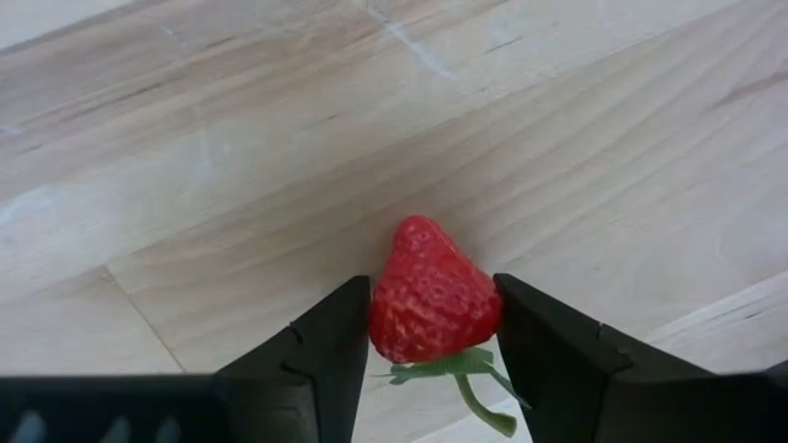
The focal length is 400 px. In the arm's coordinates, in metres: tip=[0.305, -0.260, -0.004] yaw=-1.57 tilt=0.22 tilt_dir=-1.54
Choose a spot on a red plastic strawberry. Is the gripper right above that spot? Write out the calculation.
Red plastic strawberry: pixel (431, 289)
Where the gripper would land: (433, 295)
Offset right in the image ≈ -0.007 m
Offset up in the image ≈ 0.012 m
Image right, in the arm's axes = (cos(yaw), sin(yaw)) = (cos(-1.57), sin(-1.57)) = (0.001, -1.000)
Image up, in the arm's axes = (-sin(yaw), cos(yaw)) = (1.000, 0.001)
Move = offset right × image right + offset up × image up = -0.007 × (0.001, -1.000) + 0.012 × (1.000, 0.001) = (0.012, 0.007) m
Goal = tip + move = (0.305, -0.260) + (0.012, 0.007) = (0.317, -0.253) m
Distance to move = √(0.012² + 0.007²) = 0.014 m
Lined up (within 0.02 m)? 0.014 < 0.02, so yes
